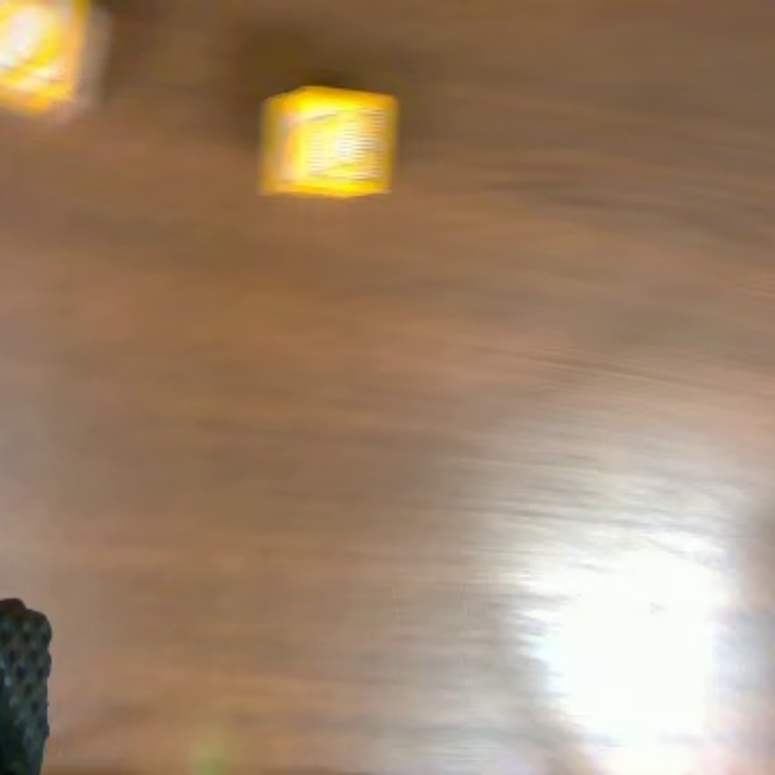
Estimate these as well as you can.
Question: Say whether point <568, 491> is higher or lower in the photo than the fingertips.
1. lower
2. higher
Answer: 2

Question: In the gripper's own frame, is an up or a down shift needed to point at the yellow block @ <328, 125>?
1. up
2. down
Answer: 1

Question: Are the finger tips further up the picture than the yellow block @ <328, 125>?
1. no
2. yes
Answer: 1

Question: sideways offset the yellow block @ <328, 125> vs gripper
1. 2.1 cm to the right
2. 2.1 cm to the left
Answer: 2

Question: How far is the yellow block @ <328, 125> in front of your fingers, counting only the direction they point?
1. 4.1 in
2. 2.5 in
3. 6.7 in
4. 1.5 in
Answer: 3

